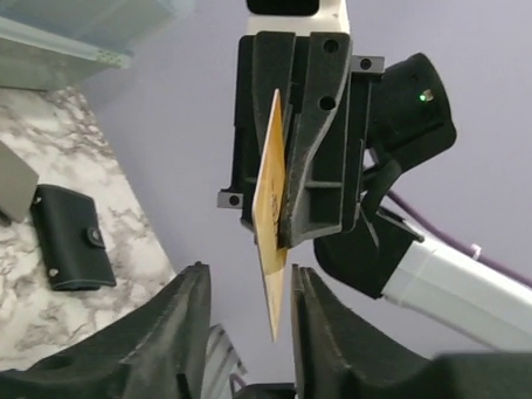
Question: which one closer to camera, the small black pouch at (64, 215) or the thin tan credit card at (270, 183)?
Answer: thin tan credit card

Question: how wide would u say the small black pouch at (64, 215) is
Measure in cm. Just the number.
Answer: 6.3

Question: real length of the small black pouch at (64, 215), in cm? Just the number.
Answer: 10.7

